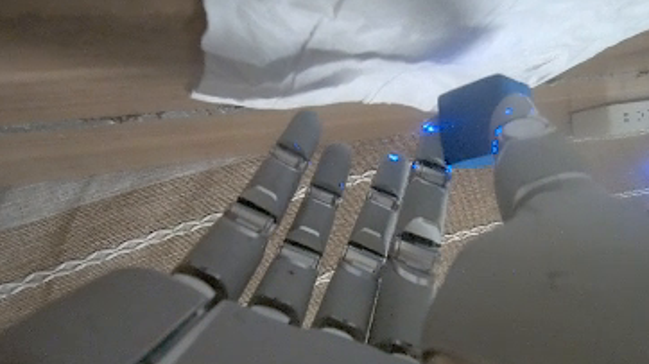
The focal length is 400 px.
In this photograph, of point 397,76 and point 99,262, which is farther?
point 99,262

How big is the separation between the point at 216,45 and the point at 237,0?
20mm

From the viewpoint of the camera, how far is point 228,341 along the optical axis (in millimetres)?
67

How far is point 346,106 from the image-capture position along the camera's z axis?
0.287 m

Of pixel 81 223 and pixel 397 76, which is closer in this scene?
pixel 397 76

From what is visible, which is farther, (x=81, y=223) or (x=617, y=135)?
(x=617, y=135)

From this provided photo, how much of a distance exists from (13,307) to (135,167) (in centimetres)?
17.7

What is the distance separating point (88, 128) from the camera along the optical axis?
23.4 centimetres

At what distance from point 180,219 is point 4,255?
16.1 cm

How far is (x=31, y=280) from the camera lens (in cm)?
43.1

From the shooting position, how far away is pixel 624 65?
11.60 inches

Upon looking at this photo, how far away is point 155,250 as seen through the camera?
0.464 metres

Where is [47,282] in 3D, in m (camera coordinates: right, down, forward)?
(-0.278, 0.097, 0.434)

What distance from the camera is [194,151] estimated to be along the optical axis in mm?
379

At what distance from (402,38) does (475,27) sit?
0.028m

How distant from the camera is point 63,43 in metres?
0.127

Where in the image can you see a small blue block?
[479, 119]

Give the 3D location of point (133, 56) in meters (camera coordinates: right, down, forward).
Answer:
(-0.060, -0.036, 0.143)
